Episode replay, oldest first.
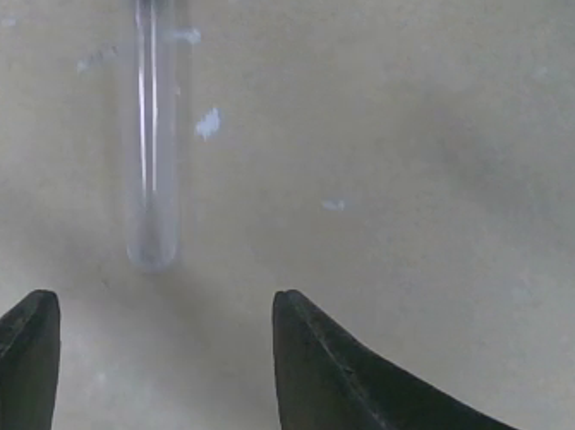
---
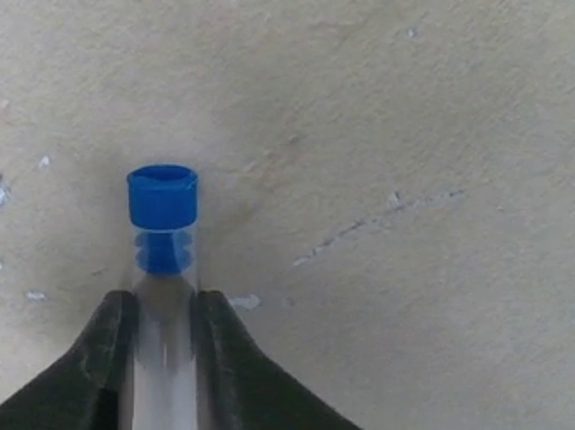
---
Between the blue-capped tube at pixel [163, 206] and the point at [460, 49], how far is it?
I get 62 mm.
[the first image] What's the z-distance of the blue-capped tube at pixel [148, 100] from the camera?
The camera is 178 mm from the blue-capped tube at pixel [148, 100].
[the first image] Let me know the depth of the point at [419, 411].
About 88 mm from the camera.
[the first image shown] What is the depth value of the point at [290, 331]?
Looks like 127 mm.
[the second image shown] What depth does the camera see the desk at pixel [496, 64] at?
I'd estimate 146 mm.
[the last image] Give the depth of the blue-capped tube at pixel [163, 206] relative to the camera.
It's about 137 mm away.
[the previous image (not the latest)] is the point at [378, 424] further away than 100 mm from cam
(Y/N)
N
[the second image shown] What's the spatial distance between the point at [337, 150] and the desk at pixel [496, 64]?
It comes to 33 mm.
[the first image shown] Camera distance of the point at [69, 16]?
Depth: 171 mm.
